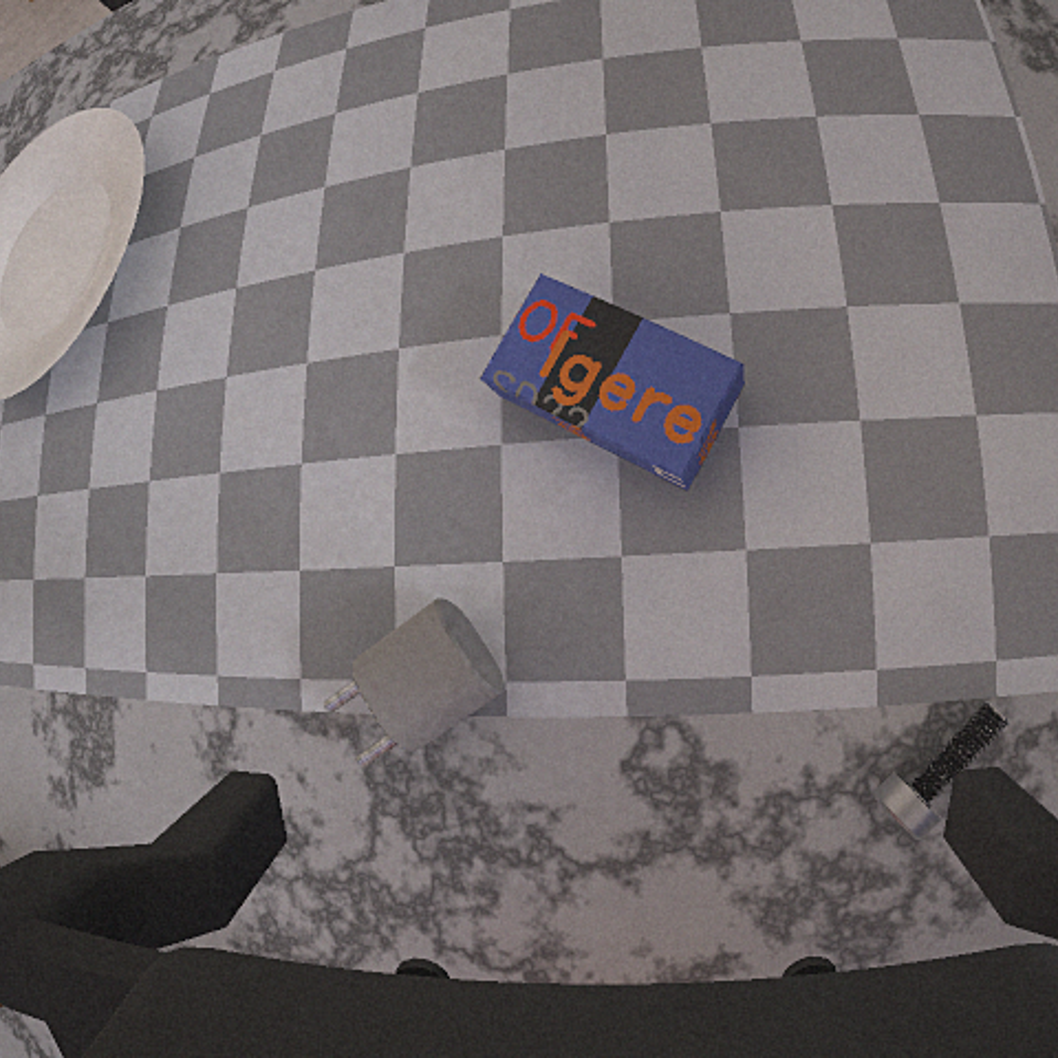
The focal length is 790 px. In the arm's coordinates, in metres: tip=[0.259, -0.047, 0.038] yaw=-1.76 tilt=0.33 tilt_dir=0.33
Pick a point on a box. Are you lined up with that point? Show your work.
Box: pixel (616, 380)
Where the gripper would land: (676, 736)
Offset right in the image ≈ -0.013 m
Offset up in the image ≈ 0.096 m
Image right, in the arm's axes = (cos(yaw), sin(yaw)) = (cos(-1.76), sin(-1.76)) = (-0.188, -0.982)
Image up, in the arm's axes = (-sin(yaw), cos(yaw)) = (0.982, -0.188)
Move = offset right * image right + offset up * image up = -0.013 * (-0.188, -0.982) + 0.096 * (0.982, -0.188) = (0.097, -0.005) m
Goal = tip + move = (0.259, -0.047) + (0.097, -0.005) = (0.356, -0.052) m
Length of the move = sqrt(0.097^2 + (-0.005)^2) = 0.097 m
Lined up (within 0.02 m)? 0.097 >= 0.02, so no
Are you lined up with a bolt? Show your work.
Bolt: pixel (933, 781)
Where the gripper would land: (676, 736)
Offset right in the image ≈ 0.070 m
Offset up in the image ≈ -0.012 m
Image right, in the arm's axes = (cos(yaw), sin(yaw)) = (cos(-1.76), sin(-1.76)) = (-0.188, -0.982)
Image up, in the arm's axes = (-sin(yaw), cos(yaw)) = (0.982, -0.188)
Move = offset right * image right + offset up * image up = 0.070 * (-0.188, -0.982) + (-0.012) * (0.982, -0.188) = (-0.025, -0.066) m
Goal = tip + move = (0.259, -0.047) + (-0.025, -0.066) = (0.234, -0.113) m
Length of the move = sqrt((-0.025)^2 + (-0.066)^2) = 0.071 m
Lined up (within 0.02 m)? 0.071 >= 0.02, so no
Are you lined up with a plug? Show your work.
Plug: pixel (422, 679)
Where the gripper would land: (676, 736)
Offset right in the image ≈ -0.066 m
Offset up in the image ≈ 0.017 m
Image right, in the arm's axes = (cos(yaw), sin(yaw)) = (cos(-1.76), sin(-1.76)) = (-0.188, -0.982)
Image up, in the arm's axes = (-sin(yaw), cos(yaw)) = (0.982, -0.188)
Move = offset right * image right + offset up * image up = -0.066 * (-0.188, -0.982) + 0.017 * (0.982, -0.188) = (0.029, 0.062) m
Goal = tip + move = (0.259, -0.047) + (0.029, 0.062) = (0.288, 0.015) m
Length of the move = sqrt(0.029^2 + 0.062^2) = 0.068 m
Lined up (within 0.02 m)? 0.068 >= 0.02, so no
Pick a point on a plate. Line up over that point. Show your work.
Plate: pixel (42, 252)
Where the gripper would land: (676, 736)
Offset right in the image ≈ -0.284 m
Offset up in the image ≈ 0.195 m
Image right, in the arm's axes = (cos(yaw), sin(yaw)) = (cos(-1.76), sin(-1.76)) = (-0.188, -0.982)
Image up, in the arm's axes = (-sin(yaw), cos(yaw)) = (0.982, -0.188)
Move = offset right * image right + offset up * image up = -0.284 * (-0.188, -0.982) + 0.195 * (0.982, -0.188) = (0.245, 0.242) m
Goal = tip + move = (0.259, -0.047) + (0.245, 0.242) = (0.504, 0.195) m
Length of the move = sqrt(0.245^2 + 0.242^2) = 0.344 m
Lined up to begin with (within 0.02 m)? 0.344 >= 0.02, so no
